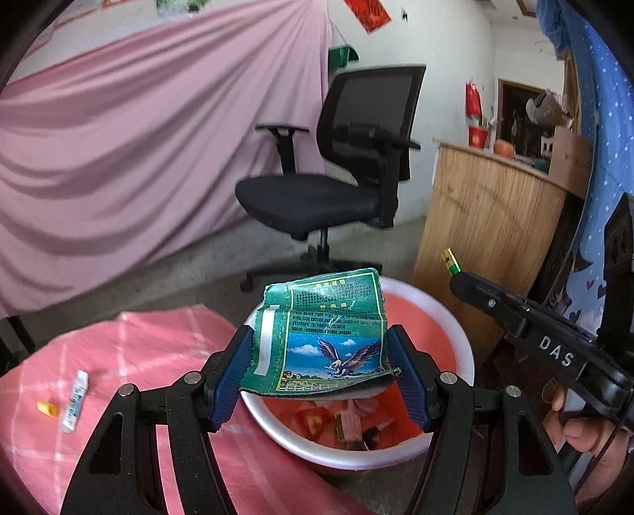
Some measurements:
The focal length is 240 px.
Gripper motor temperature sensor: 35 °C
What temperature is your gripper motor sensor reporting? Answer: 35 °C
Give the depth of the round basin located at [428, 330] relative to the camera. Use centimeters. No need to be exact. Answer in a sentence. Answer: The distance between the lens and the round basin located at [428, 330] is 32 cm.
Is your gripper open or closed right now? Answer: Partly open, around a packet
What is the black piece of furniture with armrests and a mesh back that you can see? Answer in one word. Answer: Chair
I want the depth gap: how far behind the creased green printed paper wrapper located at [329, 337] is the grained wooden counter located at [487, 222]? Use centimeters. No need to be exact. Answer in a sentence. Answer: How much farther the grained wooden counter located at [487, 222] is than the creased green printed paper wrapper located at [329, 337] from the camera: 43 cm.
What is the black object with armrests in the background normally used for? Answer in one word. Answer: Sitting
What depth would a depth sensor at the camera report for pixel [156, 279]? Use centimeters. No need to be exact. Answer in a sentence. Answer: The estimated depth of pixel [156, 279] from the camera is 95 cm.
